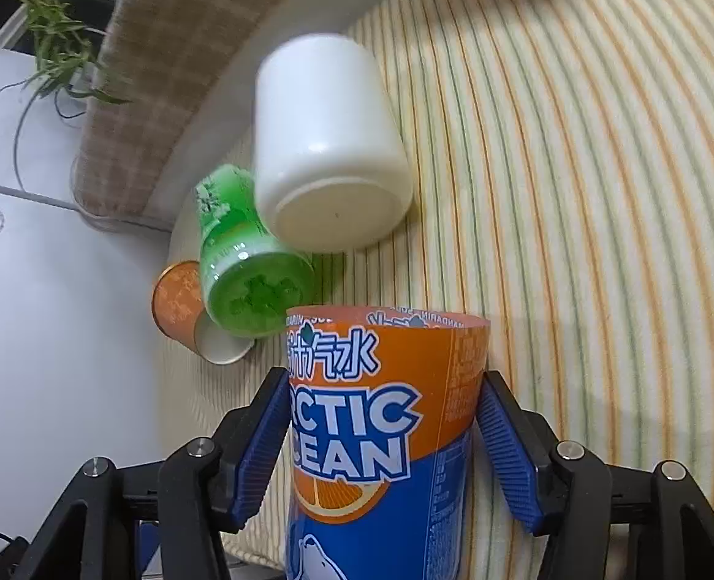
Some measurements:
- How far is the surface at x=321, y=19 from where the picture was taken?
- 26.5cm
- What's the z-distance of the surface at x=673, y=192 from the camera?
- 8.7cm
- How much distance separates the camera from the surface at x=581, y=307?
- 11.1cm
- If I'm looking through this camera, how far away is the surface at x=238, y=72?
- 31.8cm
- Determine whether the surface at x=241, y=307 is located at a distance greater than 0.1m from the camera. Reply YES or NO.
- YES
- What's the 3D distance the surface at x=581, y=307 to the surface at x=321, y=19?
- 30.5cm
